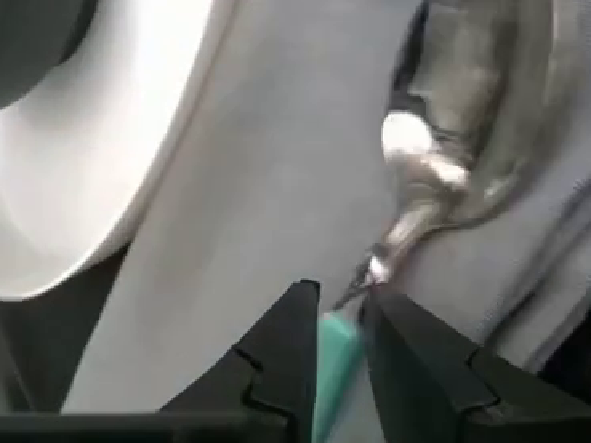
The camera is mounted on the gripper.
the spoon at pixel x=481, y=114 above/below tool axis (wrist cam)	up 4 centimeters
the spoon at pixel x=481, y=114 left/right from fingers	right 2 centimeters
